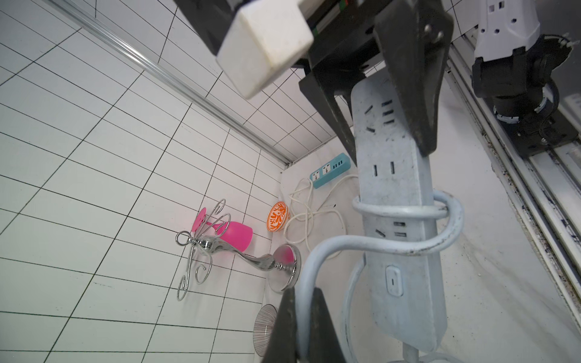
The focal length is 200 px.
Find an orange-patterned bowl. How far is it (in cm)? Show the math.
Position in the image: (277, 218)
Endpoints: (268, 230), (286, 204)
Size in the image = sqrt((286 - 268)^2 + (230 - 204)^2) = 32 px
Physical size: about 11.0 cm
Distance from the camera = focal length * physical size / size in the image = 200 * 11.0 / 32 = 68.8 cm
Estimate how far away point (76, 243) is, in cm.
44.5
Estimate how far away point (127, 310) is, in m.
0.470
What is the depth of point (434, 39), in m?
0.120
